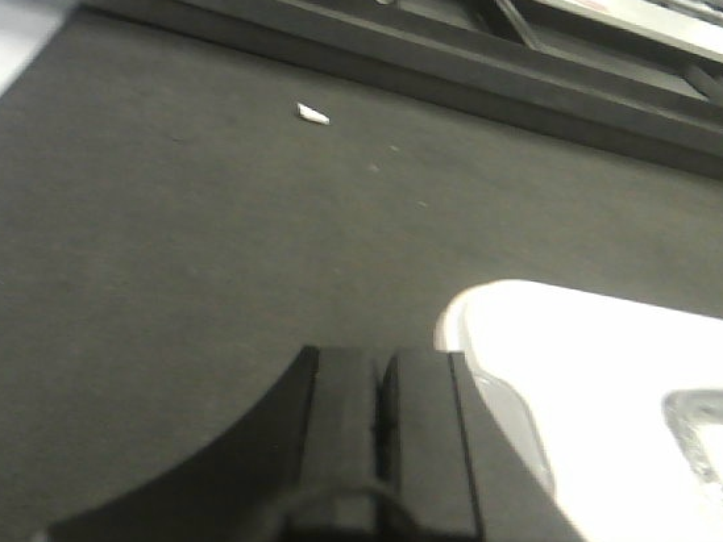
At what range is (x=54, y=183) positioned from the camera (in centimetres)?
56.7

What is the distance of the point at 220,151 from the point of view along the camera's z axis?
2.293 ft

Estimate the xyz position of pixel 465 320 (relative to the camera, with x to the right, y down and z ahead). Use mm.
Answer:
(54, 25, 333)

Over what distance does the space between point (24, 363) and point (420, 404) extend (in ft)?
1.265

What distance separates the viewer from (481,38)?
1.039 meters

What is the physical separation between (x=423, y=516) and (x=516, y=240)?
0.682m

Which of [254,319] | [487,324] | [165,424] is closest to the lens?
[487,324]

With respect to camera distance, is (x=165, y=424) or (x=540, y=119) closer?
(x=165, y=424)

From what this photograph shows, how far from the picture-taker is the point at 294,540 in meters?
0.070

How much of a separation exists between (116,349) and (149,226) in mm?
152

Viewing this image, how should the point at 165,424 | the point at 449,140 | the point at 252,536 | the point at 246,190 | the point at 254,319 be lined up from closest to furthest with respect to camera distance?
the point at 252,536 < the point at 165,424 < the point at 254,319 < the point at 246,190 < the point at 449,140

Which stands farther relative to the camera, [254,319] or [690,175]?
[690,175]

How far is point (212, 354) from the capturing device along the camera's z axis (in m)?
0.465

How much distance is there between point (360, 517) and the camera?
0.072 meters

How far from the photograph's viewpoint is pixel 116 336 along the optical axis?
0.451 meters

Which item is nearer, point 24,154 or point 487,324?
point 487,324

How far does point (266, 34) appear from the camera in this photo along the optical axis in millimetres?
903

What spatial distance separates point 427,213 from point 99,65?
0.427 metres

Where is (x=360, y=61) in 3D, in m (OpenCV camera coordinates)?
(-0.003, -0.309, 0.937)

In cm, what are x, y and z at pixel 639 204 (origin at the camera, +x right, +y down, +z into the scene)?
(39.7, -9.5, 91.8)

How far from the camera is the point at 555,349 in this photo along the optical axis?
1.077 ft

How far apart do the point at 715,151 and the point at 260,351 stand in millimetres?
931

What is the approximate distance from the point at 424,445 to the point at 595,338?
0.922 feet
